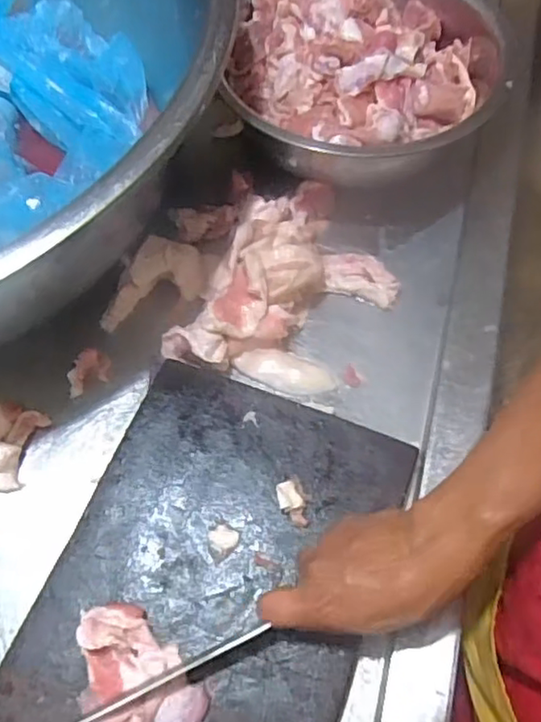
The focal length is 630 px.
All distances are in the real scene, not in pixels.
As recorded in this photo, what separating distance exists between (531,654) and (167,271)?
462 millimetres

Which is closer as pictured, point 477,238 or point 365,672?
point 365,672

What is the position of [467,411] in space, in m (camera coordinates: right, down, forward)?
(0.184, 0.046, 0.600)

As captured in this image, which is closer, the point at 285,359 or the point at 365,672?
the point at 365,672

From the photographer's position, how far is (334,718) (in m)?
0.490

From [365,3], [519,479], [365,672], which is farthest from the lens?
[365,3]

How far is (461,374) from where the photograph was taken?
2.027 ft

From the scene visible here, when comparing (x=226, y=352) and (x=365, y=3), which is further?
(x=365, y=3)

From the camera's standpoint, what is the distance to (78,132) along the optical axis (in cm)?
73.3

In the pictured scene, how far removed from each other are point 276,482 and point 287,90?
428mm

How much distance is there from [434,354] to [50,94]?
1.789 feet

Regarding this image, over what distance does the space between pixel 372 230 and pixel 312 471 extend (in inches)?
12.14

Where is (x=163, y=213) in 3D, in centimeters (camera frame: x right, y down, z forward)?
(-12.6, -17.4, 72.7)

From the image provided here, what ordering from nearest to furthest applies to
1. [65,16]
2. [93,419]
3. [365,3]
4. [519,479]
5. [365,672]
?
[519,479], [365,672], [93,419], [365,3], [65,16]

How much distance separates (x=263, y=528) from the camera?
21.28 inches

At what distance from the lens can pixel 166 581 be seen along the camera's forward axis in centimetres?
52.4

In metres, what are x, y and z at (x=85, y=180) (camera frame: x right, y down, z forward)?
(-0.201, -0.197, 0.666)

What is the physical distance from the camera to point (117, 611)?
1.642 feet

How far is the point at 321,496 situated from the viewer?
21.72 inches

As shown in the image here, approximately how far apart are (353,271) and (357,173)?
10.8cm

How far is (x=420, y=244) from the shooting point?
724 millimetres

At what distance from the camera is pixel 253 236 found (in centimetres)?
67.5

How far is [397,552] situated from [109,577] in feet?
0.791
